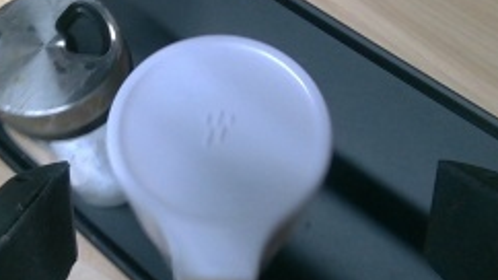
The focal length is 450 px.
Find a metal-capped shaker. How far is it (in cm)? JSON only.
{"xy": [48, 58], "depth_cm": 15.5}
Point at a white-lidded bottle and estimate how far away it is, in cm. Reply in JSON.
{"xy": [221, 151], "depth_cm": 11.6}
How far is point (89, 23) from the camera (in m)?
0.16
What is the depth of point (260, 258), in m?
0.11
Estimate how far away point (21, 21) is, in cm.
16.1
